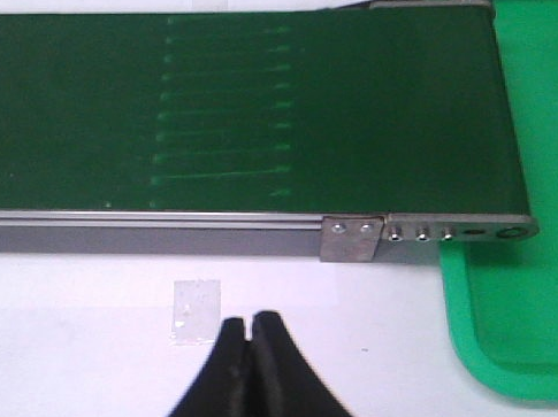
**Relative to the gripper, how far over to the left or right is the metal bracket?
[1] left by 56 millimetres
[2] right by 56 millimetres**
[2] right by 56 millimetres

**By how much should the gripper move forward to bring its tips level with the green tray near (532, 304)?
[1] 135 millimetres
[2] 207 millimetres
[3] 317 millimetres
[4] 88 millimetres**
[2] 207 millimetres

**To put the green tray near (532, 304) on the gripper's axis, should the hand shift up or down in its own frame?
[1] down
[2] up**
[1] down

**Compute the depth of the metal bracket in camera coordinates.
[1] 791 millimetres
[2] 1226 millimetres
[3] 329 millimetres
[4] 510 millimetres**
[3] 329 millimetres

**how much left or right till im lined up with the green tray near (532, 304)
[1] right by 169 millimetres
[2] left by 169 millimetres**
[1] right by 169 millimetres

